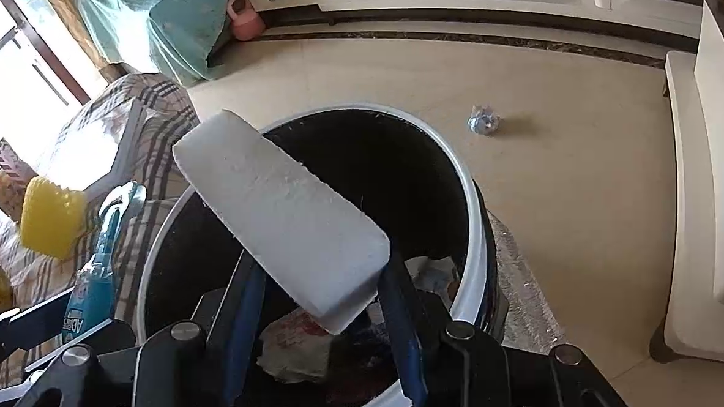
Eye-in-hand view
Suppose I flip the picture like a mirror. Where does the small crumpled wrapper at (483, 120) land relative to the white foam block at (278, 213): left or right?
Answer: Left
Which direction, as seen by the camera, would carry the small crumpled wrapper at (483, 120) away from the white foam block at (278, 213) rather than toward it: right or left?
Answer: Right
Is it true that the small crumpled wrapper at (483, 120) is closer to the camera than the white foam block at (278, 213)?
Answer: No
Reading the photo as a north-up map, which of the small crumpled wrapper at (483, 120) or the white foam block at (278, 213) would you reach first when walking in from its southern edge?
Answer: The white foam block
